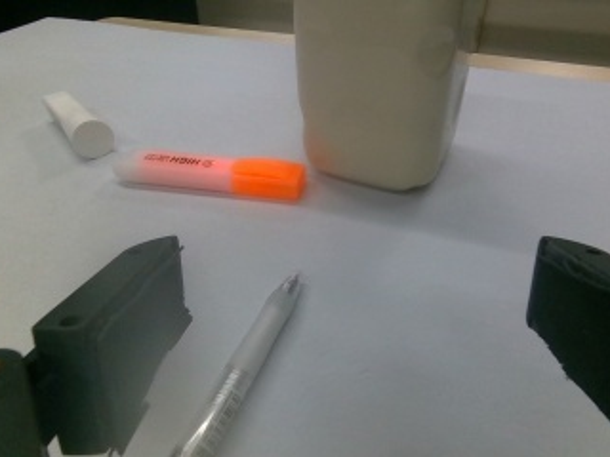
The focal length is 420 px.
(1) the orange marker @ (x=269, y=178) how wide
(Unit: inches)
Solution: 0.8
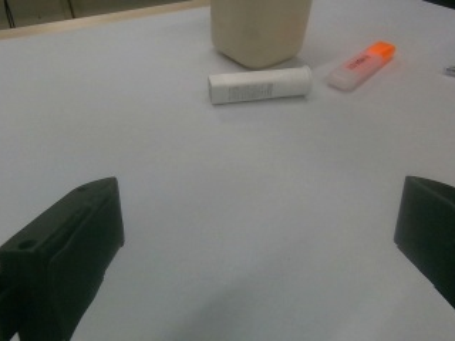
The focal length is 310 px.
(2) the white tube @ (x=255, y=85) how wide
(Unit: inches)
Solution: 0.9
